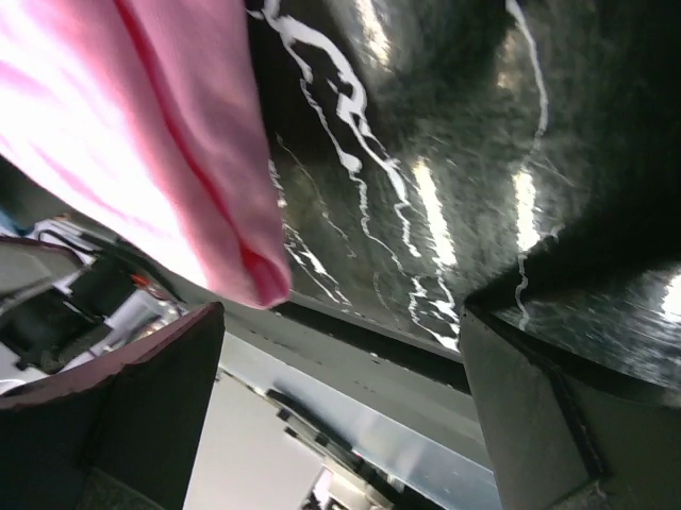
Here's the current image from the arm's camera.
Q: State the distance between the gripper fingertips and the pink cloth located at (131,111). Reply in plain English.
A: About 9.0cm from the pink cloth located at (131,111).
